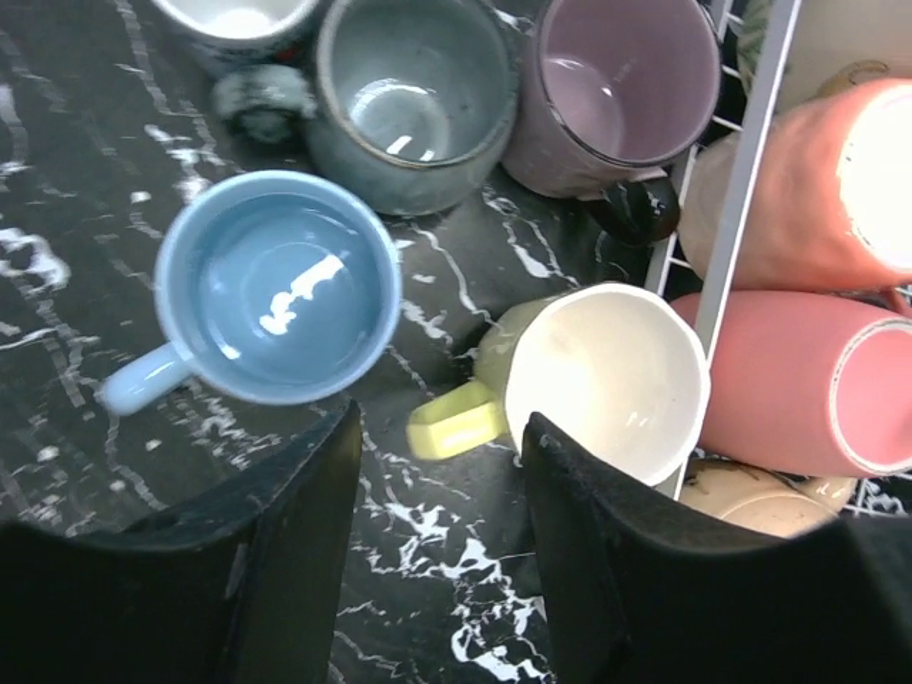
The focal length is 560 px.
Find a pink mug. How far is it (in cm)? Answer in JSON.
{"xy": [812, 369], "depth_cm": 19.9}
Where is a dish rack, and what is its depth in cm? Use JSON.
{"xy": [780, 36], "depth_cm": 23.3}
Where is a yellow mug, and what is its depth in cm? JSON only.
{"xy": [603, 356], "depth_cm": 24.3}
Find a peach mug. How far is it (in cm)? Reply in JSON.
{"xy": [828, 214], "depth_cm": 21.0}
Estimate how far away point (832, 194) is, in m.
0.207
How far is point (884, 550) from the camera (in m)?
0.032
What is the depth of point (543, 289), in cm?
32.5
